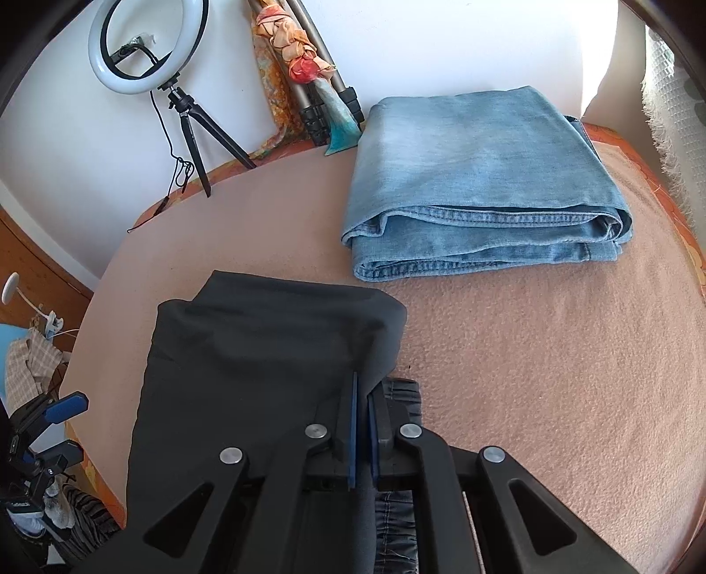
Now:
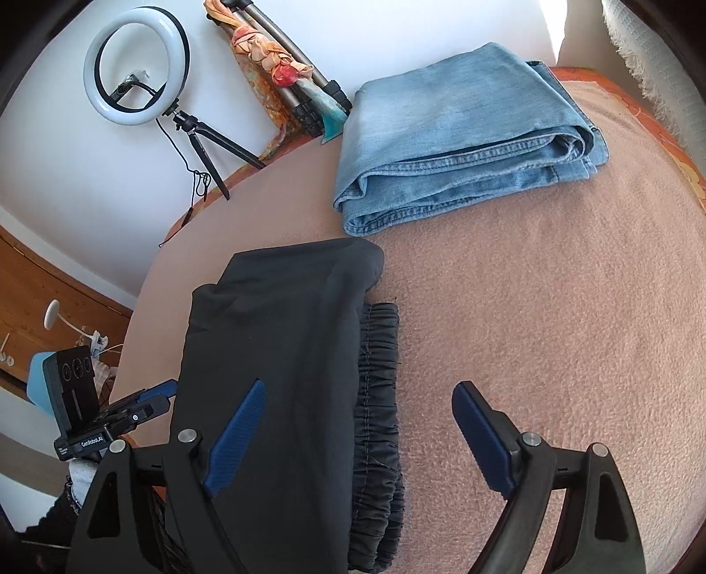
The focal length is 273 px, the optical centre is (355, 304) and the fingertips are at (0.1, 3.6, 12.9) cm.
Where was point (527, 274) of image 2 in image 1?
[549, 357]
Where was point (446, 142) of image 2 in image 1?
[486, 193]
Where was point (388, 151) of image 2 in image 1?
[419, 188]
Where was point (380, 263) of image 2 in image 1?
[399, 327]
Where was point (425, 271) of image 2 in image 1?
[445, 340]
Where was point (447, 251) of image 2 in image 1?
[471, 319]
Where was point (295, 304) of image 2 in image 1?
[296, 361]
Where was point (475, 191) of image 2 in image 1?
[507, 256]
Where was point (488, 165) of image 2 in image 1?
[527, 231]
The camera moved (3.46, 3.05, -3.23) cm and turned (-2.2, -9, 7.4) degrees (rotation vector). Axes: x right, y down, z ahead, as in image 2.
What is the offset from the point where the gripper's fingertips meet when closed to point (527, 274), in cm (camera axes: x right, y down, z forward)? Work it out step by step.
In image 1: (549, 357)
Lens distortion: too large to triangulate
Depth by eye ~ 14.8 cm
Right of the camera ~ 11.0 cm
Down from the camera ~ -1.9 cm
Offset = (right, down, depth) - fingertips = (11.0, -1.9, 14.8) - (0.1, 3.6, 12.9) = (10.9, -5.5, 1.9) cm
Between the fingers? no
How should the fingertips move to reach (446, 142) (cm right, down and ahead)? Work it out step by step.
In image 1: (486, 193)
Lens distortion: large, but it has little effect on this depth
With the camera's turn undone = (486, 193) rotated by (2.2, 9, -7.4) degrees = (528, 149)
Parallax in x = 528 - 446 = 82 px
Pixels from centre = 528 - 355 = 173 px
Depth = (focal length * move right - pixels from centre * move ahead) / parallax = (273 * 3.46 - 173 * (-3.23)) / 82 = (944.58 - (-558.79)) / 82 = 1503.37 / 82 = 18.3 cm
Right of the camera ~ 7.4 cm
Down from the camera ~ -13.0 cm
Offset = (right, down, depth) - fingertips = (7.4, -13.0, 18.3) - (0.1, 3.6, 12.9) = (7.3, -16.6, 5.4) cm
Between the fingers? no
